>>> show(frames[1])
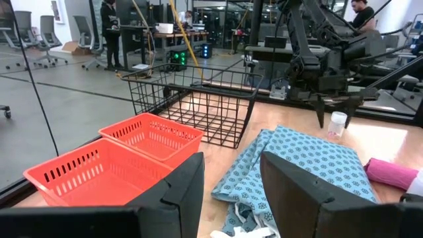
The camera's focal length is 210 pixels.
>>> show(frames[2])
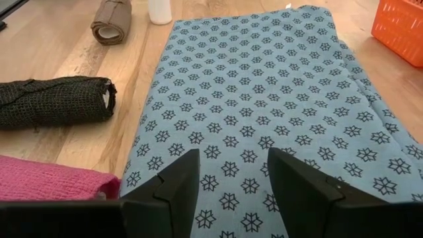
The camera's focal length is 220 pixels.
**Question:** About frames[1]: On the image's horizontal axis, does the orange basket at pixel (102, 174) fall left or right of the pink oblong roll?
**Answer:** left

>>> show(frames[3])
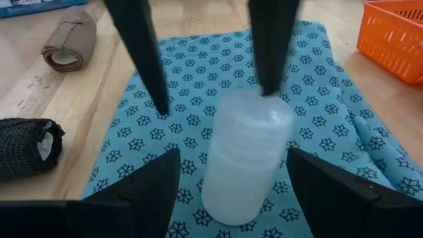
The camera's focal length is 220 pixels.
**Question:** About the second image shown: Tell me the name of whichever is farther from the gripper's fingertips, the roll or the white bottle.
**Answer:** white bottle

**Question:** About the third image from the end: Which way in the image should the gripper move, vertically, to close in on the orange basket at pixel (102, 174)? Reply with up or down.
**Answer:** down

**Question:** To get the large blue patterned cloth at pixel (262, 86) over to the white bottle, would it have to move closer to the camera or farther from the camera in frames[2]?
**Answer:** farther

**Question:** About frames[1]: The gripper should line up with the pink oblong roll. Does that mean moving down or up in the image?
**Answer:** down

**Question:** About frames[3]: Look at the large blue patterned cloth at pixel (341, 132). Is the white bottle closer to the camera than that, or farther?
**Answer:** closer

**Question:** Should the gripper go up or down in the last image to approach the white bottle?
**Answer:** up

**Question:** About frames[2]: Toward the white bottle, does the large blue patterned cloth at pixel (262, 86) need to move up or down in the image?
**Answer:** up

